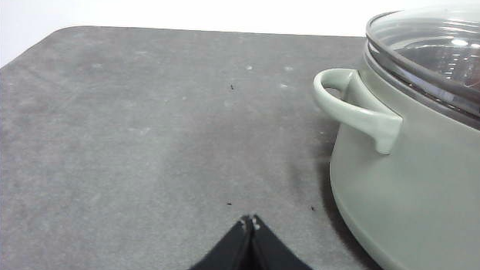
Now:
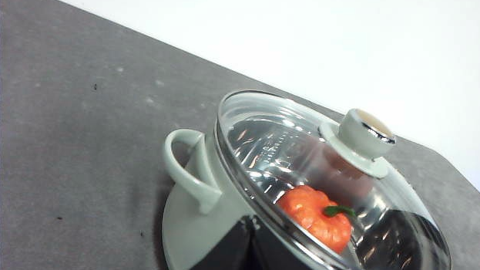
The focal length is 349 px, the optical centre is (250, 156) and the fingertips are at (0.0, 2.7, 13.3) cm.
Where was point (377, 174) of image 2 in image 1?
out of view
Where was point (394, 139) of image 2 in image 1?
out of view
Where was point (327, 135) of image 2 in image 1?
out of view
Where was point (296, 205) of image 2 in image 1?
out of view
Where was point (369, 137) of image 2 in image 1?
out of view
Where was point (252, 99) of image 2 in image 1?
[404, 22]
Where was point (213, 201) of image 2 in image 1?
[393, 132]
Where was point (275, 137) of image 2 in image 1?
[444, 64]
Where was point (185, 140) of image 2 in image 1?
[335, 83]
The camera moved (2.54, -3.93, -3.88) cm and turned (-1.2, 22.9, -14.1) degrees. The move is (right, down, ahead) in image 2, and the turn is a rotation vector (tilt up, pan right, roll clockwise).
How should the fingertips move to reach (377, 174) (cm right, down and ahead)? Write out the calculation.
Match in image 1: out of view, so can't triangulate
Depth ≈ 27.9 cm
Right of the camera = (x - centre x) * depth / focal length = (377 - 250) * 27.9 / 349 = 10.2 cm
Down from the camera = (y - centre y) * depth / focal length = (174 - 156) * 27.9 / 349 = 1.4 cm
Offset = (right, down, depth) - fingertips = (10.2, 1.4, 27.9) - (0.0, 2.7, 13.3) = (10.2, -1.3, 14.6) cm
Between the fingers? no
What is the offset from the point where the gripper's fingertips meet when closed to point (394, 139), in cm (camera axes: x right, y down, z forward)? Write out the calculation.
Match in image 1: out of view, so can't triangulate
Depth ≈ 28.2 cm
Right of the camera = (x - centre x) * depth / focal length = (394 - 250) * 28.2 / 349 = 11.6 cm
Down from the camera = (y - centre y) * depth / focal length = (139 - 156) * 28.2 / 349 = -1.4 cm
Offset = (right, down, depth) - fingertips = (11.6, -1.4, 28.2) - (0.0, 2.7, 13.3) = (11.6, -4.1, 14.9) cm
Between the fingers? no
